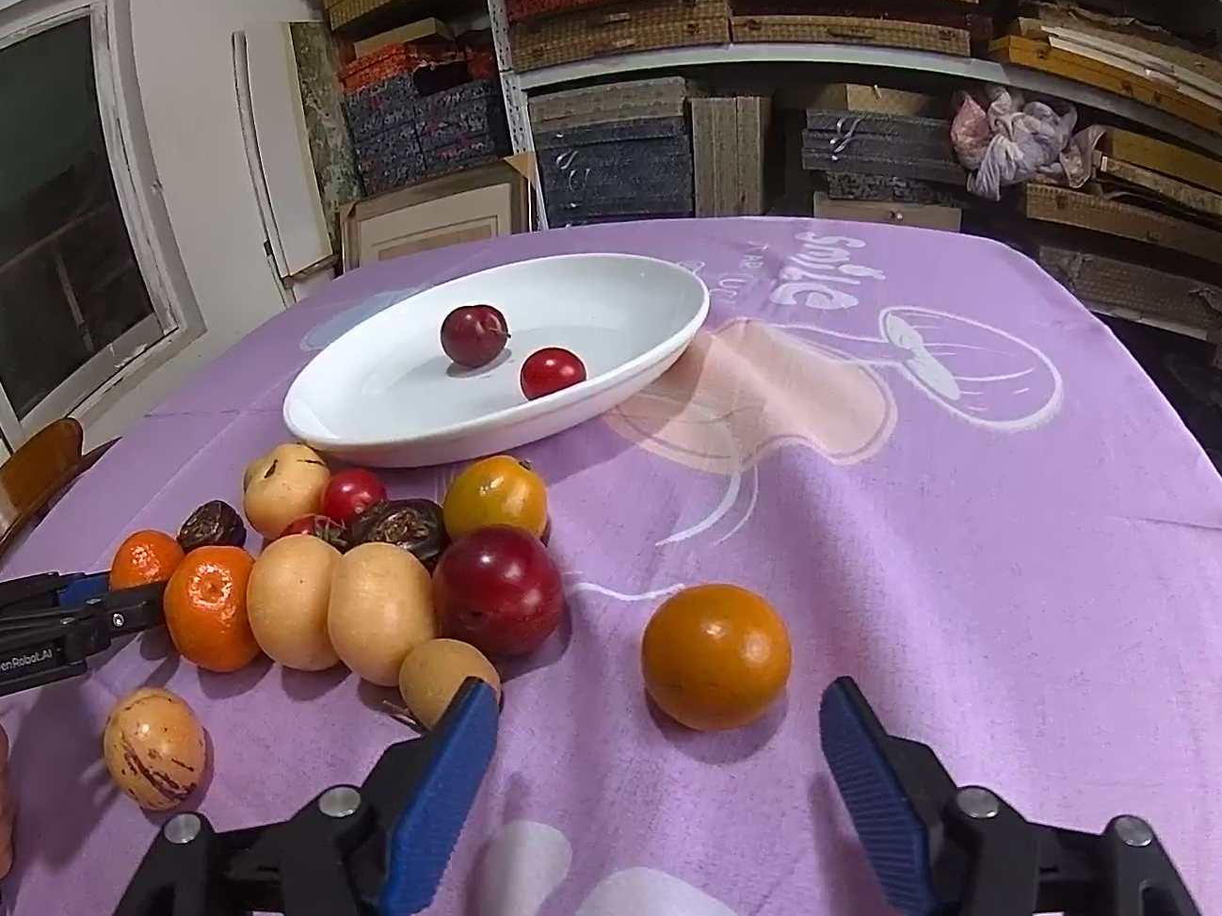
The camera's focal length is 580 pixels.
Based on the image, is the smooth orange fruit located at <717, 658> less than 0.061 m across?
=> yes
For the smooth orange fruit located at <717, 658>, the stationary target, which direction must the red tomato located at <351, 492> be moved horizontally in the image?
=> right
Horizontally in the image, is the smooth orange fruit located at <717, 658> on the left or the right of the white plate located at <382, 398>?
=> right
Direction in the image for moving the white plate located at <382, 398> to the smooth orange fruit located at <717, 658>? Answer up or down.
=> down
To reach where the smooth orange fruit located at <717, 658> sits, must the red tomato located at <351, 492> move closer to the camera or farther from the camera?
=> closer
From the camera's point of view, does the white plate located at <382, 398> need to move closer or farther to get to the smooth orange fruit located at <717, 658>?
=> closer
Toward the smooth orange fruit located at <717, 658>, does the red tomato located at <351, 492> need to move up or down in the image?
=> down
